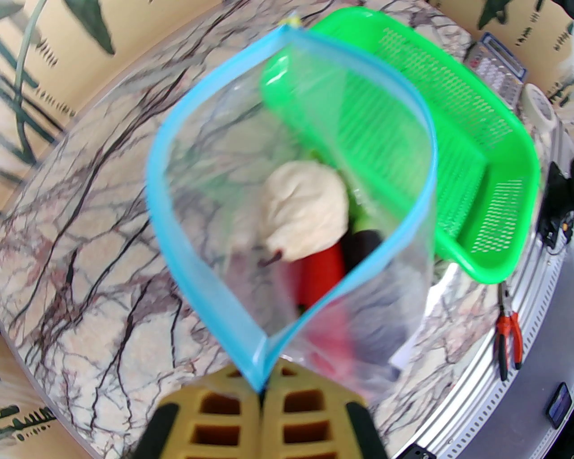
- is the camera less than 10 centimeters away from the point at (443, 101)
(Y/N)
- N
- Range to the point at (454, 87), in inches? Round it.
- Around 13 inches.
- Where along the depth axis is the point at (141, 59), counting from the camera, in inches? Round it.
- Roughly 17 inches.
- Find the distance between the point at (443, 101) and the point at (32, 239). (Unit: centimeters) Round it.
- Somewhere around 67 centimeters.
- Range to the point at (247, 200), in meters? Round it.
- Maybe 0.36 meters.
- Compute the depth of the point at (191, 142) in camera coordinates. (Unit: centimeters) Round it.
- About 38 centimeters.
